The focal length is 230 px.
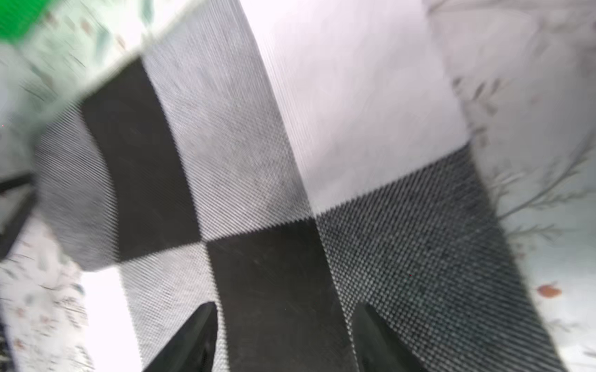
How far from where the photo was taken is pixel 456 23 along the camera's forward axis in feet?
0.373

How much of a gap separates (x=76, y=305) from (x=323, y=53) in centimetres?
33.5

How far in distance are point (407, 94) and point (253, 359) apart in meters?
0.178

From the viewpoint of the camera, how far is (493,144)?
0.369 ft

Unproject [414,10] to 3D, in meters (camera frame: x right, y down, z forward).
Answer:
(0.058, -0.082, 0.119)

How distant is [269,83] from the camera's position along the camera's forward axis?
14.3cm

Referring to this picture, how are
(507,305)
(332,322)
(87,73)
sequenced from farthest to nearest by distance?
(87,73), (332,322), (507,305)

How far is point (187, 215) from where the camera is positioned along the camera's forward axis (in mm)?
165

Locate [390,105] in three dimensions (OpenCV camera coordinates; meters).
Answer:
(0.048, -0.040, 0.125)

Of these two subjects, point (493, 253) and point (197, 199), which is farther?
point (197, 199)

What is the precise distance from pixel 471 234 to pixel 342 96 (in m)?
0.091

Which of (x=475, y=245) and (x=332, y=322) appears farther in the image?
(x=332, y=322)

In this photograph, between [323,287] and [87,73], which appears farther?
[87,73]

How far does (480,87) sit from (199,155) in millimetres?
164

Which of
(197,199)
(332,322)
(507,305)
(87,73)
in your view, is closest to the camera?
(507,305)

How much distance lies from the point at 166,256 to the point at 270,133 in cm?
11.5

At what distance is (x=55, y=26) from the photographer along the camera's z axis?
0.225 meters

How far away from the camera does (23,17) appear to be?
0.213 meters

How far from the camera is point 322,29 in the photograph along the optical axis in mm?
131

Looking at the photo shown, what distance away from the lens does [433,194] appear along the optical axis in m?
0.122

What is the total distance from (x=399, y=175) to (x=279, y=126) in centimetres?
7.4

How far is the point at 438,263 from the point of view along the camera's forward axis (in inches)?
4.83

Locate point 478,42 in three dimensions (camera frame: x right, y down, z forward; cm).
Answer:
(8.3, -6.2, 11.2)
